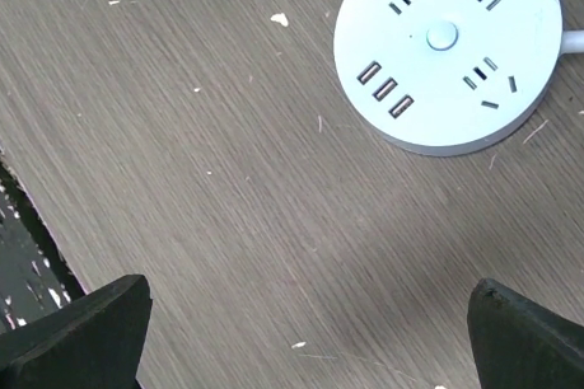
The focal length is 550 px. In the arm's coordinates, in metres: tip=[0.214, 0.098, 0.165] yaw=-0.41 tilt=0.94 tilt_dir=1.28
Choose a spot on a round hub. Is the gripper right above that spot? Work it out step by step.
Round hub: pixel (445, 36)
Where the gripper would land: (354, 270)
Error right in the image ≈ 0.048 m
Error up in the image ≈ 0.113 m
Image right, in the arm's axes = (cos(yaw), sin(yaw)) = (cos(-0.41), sin(-0.41)) = (0.917, -0.399)
Image up, in the arm's axes = (-sin(yaw), cos(yaw)) = (0.399, 0.917)
Move = error right * image right + error up * image up = 0.048 * (0.917, -0.399) + 0.113 * (0.399, 0.917) = (0.089, 0.084) m
New position = tip + move = (0.214, 0.098) + (0.089, 0.084) = (0.303, 0.182) m
Length of the move = sqrt(0.089^2 + 0.084^2) = 0.122 m
Lined up (within 0.02 m)? 0.122 >= 0.02, so no
